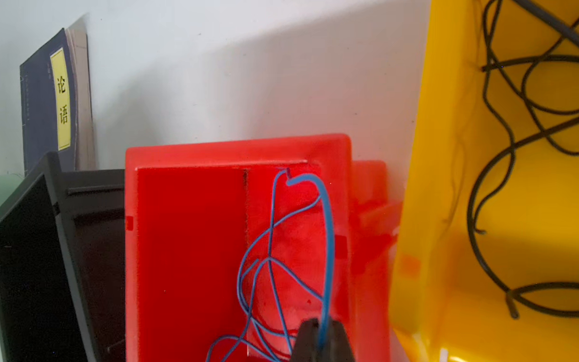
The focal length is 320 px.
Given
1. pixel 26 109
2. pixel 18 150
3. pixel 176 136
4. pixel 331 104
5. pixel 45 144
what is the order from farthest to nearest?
pixel 18 150
pixel 26 109
pixel 45 144
pixel 176 136
pixel 331 104

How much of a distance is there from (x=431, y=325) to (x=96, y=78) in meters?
0.348

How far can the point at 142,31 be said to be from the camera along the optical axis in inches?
11.14

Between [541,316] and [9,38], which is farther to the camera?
[9,38]

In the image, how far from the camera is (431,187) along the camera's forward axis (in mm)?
90

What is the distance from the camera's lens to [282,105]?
0.209 metres

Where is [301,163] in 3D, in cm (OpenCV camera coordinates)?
(0.5, -0.6, 11.4)

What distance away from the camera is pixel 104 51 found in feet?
1.032

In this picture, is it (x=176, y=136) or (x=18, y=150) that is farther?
(x=18, y=150)

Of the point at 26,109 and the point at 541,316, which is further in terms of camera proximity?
the point at 26,109

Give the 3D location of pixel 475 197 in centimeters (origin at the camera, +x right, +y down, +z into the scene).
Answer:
(8.6, 0.7, 14.3)

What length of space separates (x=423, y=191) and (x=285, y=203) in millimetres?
122

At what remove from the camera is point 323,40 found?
190mm

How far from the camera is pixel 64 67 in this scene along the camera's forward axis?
328 mm

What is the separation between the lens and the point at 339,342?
0.085 m

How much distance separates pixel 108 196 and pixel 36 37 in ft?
0.946

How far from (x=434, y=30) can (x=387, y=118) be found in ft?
0.280

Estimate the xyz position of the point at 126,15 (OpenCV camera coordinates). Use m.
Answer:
(-0.147, -0.141, 0.294)

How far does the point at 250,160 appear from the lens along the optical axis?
12.5 centimetres

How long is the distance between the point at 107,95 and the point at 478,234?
32.6 centimetres

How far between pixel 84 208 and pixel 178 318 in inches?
3.51

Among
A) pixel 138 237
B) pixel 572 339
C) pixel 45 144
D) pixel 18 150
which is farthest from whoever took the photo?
pixel 18 150

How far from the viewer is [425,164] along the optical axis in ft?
0.296
